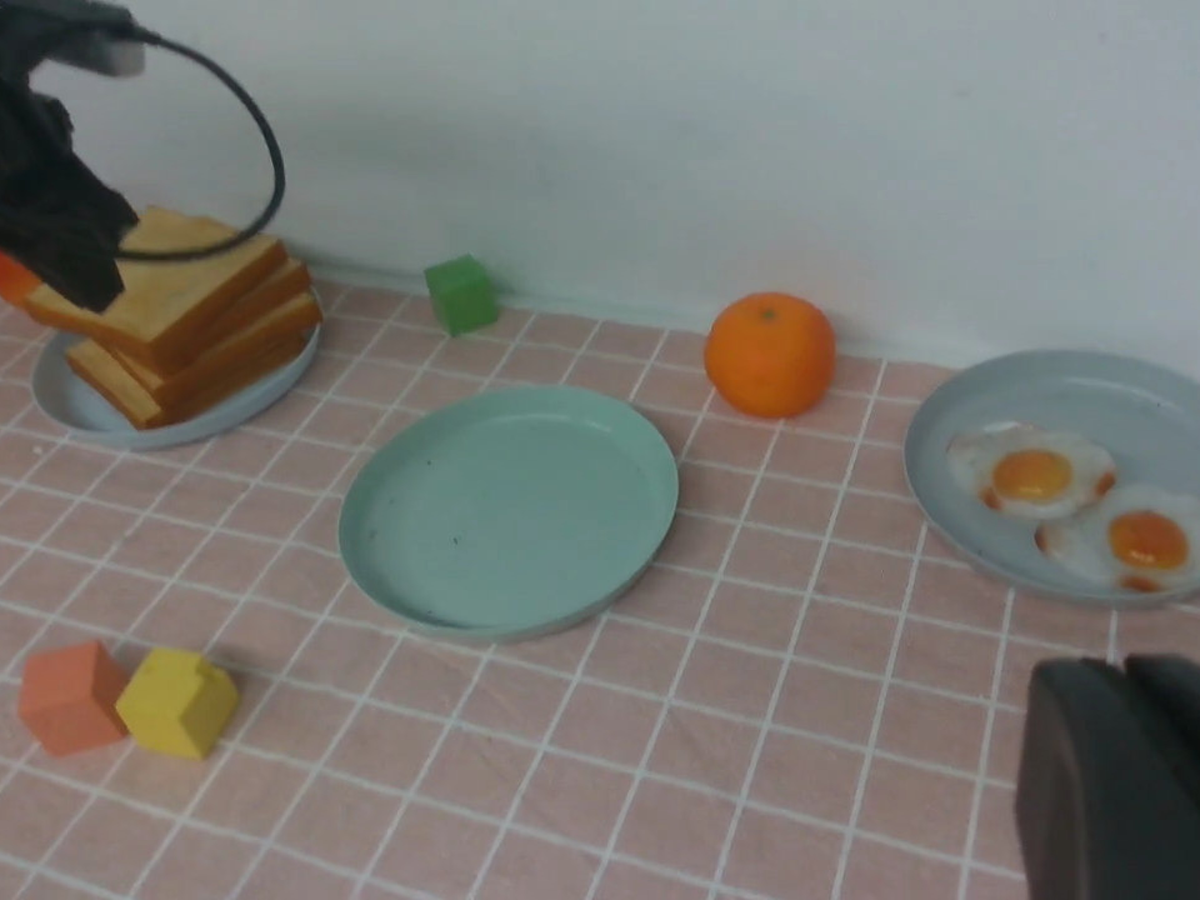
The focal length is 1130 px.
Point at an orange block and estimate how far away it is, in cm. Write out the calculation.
Pixel: (73, 679)
Edges: (62, 649), (85, 749)
Span in the image = √((85 − 62)² + (749 − 649)²) = 103 px
True span ≈ 4.9 cm
Distance = focal length × true span / span in the image = 1130 × 4.9 / 103 = 53.8 cm
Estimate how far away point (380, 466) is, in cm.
65.7
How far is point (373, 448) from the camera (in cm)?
69.1
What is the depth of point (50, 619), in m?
0.614
